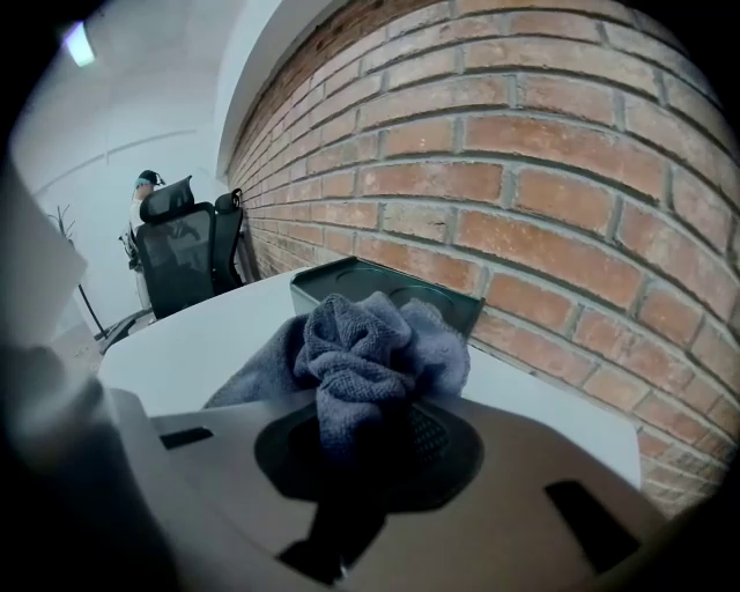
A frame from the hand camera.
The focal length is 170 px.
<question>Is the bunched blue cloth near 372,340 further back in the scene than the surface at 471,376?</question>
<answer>No.</answer>
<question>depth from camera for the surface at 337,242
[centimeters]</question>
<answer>About 39.1 centimeters.</answer>
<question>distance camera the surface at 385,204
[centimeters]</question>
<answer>About 26.6 centimeters.</answer>
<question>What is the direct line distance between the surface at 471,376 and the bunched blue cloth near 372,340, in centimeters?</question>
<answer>About 19.3 centimeters.</answer>
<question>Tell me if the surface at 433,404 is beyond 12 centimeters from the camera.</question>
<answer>No.</answer>
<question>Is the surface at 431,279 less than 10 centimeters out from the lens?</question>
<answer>No.</answer>
